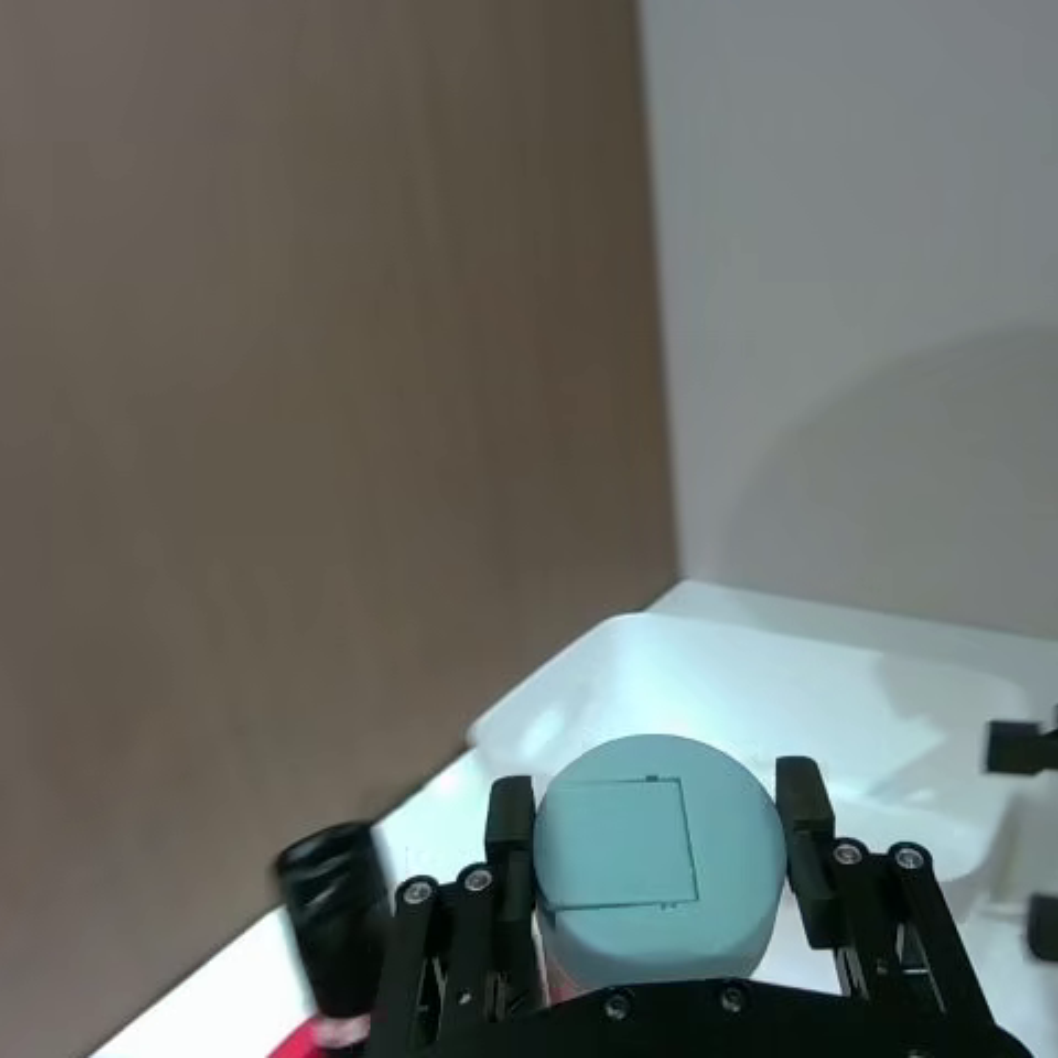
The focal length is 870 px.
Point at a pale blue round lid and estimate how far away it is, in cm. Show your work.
Pixel: (657, 838)
Edges: (535, 867), (784, 849)
Apparent size = √((784 − 535)² + (867 − 849)²) = 250 px
Real size ≈ 4.7 cm
Distance from the camera = focal length × real size / apparent size = 870 × 4.7 / 250 = 16.4 cm
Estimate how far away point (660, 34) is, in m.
0.767
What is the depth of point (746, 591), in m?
0.936
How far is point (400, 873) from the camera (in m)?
0.581
